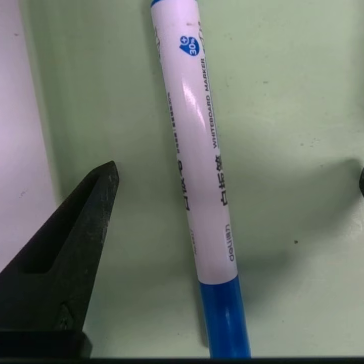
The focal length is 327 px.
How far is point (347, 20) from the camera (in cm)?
12.3
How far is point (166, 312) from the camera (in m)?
0.14
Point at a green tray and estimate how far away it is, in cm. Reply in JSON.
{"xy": [294, 303], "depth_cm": 13.8}
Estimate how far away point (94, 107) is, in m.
0.13
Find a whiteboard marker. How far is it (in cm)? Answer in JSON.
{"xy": [193, 127], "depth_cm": 11.2}
